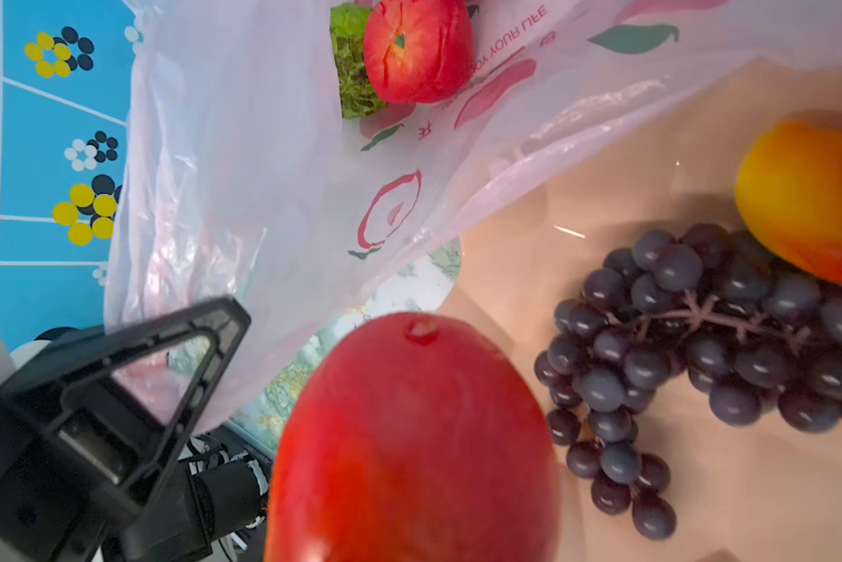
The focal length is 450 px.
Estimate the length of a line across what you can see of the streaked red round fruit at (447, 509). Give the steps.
True size ≈ 4.3 cm
Opposite edges: (269, 509), (558, 509)
Size in pixels = 558 − 269 = 289 px
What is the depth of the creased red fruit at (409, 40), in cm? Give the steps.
True size ≈ 6.5 cm
Opposite edges: (365, 40), (472, 40)
Size in pixels = 472 − 365 = 107 px
Distance = focal length × true size / size in pixels = 450 × 6.5 / 107 = 27.3 cm
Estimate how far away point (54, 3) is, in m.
0.534
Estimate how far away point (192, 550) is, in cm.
38.2
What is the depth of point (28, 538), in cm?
14.8
